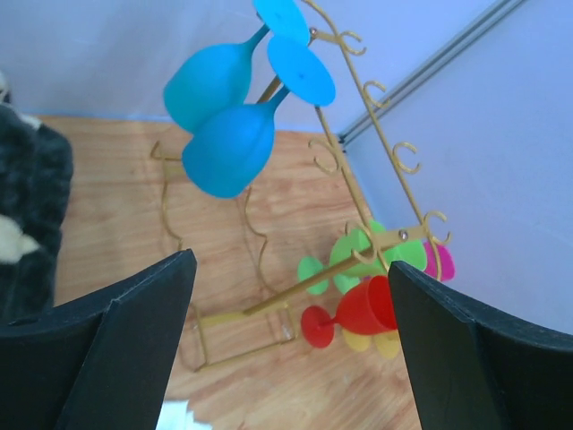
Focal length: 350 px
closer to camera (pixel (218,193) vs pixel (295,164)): Pixel (218,193).
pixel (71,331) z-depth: 0.066 m.
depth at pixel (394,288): 0.136 m.
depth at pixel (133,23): 0.421 m.
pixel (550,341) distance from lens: 0.063 m.
